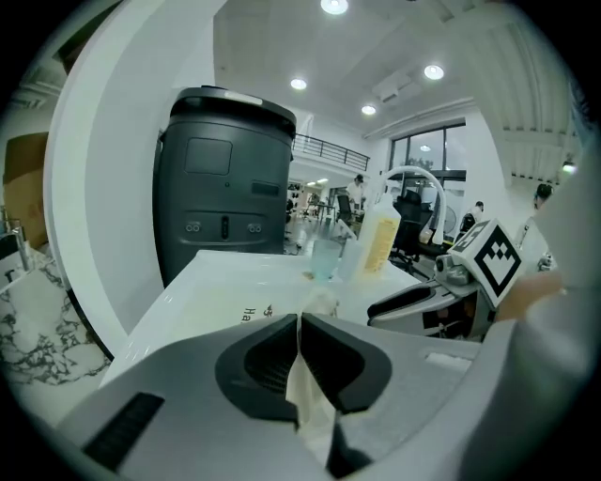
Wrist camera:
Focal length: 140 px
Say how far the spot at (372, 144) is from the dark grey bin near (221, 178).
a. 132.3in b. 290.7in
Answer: b.
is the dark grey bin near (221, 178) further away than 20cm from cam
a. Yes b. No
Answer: a.
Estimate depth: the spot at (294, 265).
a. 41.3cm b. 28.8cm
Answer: a.
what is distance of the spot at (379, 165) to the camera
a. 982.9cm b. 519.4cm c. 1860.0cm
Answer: b.
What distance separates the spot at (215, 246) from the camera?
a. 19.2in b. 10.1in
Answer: a.
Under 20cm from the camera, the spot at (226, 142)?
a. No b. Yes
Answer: a.
